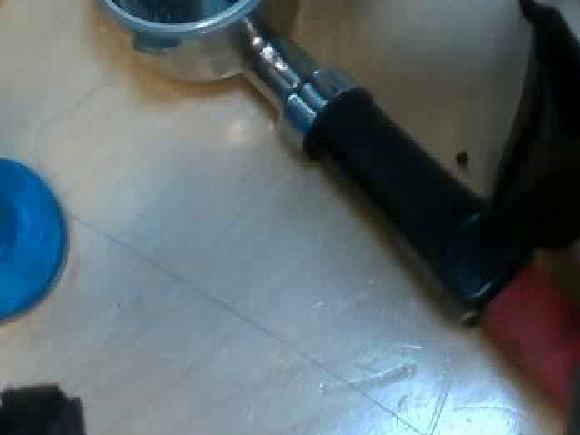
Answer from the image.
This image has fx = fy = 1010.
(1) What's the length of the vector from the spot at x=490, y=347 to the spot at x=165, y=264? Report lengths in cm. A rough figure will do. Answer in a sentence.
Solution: The spot at x=490, y=347 and the spot at x=165, y=264 sit about 10cm from each other.
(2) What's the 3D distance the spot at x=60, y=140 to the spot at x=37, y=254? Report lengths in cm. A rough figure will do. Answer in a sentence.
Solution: Taking depth into account, the spot at x=60, y=140 and the spot at x=37, y=254 are 4cm apart.
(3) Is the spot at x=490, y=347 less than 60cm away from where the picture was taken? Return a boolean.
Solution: True
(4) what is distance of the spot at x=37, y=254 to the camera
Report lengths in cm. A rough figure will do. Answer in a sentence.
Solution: The picture puts the spot at x=37, y=254 at a depth of 29cm.
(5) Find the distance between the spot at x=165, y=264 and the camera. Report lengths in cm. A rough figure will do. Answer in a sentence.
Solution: The distance between the lens and the spot at x=165, y=264 is 30cm.
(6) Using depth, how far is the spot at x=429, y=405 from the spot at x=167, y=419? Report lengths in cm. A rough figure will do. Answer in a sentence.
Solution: The spot at x=429, y=405 and the spot at x=167, y=419 are 7cm apart.
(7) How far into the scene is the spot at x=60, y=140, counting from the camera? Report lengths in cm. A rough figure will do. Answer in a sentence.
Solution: The scene depth at the spot at x=60, y=140 is 32cm.
